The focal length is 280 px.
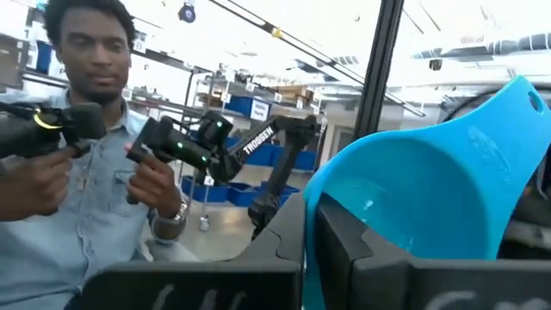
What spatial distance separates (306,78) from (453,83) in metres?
2.075

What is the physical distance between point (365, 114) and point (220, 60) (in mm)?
3673

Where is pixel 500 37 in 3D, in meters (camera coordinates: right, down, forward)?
(2.615, -1.395, 3.211)

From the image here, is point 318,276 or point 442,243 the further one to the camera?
point 442,243

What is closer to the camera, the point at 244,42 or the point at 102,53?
the point at 102,53

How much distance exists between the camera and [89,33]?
1.539 feet

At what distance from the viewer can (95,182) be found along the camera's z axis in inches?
19.32

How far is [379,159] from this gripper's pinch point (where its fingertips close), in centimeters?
3.7

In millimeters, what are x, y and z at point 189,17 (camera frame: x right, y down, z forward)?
(-1090, -1748, 3467)

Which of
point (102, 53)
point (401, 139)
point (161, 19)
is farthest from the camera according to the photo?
point (161, 19)

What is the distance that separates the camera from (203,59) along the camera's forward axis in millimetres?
3736

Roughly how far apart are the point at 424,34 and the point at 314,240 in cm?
420.2

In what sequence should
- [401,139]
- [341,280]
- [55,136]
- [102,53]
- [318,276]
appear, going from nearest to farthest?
[341,280], [318,276], [401,139], [55,136], [102,53]

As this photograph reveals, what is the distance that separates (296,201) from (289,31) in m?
4.199

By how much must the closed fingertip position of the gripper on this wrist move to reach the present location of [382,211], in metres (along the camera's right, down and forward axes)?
(0.037, 0.006, 0.016)

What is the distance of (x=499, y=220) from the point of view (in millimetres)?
119

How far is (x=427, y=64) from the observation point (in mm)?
3777

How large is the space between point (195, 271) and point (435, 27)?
4249 millimetres

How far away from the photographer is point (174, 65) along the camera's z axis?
333.2 centimetres

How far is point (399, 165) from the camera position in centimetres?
11.9

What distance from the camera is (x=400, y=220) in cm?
12.7

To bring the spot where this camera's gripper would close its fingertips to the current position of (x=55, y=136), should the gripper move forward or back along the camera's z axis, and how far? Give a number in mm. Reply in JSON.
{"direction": "forward", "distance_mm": 198}

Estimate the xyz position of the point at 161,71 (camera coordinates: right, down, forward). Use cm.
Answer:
(-135.7, -101.1, 325.8)

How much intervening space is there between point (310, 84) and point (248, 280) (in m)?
4.290

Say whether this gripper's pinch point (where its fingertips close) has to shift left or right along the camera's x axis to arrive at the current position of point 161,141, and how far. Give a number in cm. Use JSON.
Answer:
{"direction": "left", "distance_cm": 17.0}

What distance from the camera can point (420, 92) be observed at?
4.063 metres

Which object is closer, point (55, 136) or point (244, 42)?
point (55, 136)
